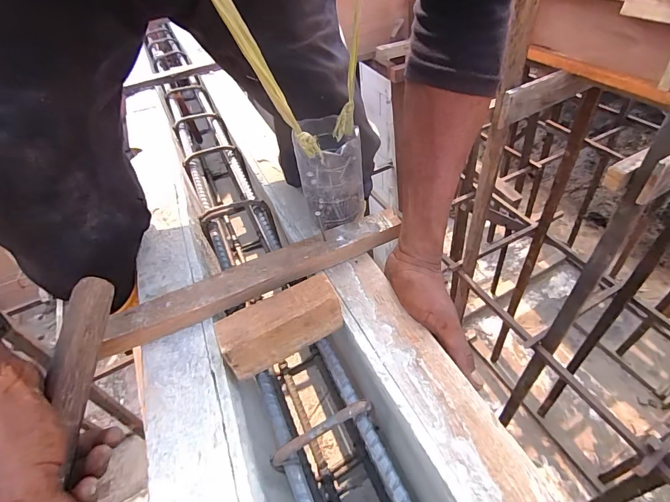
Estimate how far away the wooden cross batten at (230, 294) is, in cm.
35.7
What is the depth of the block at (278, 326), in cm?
31.9
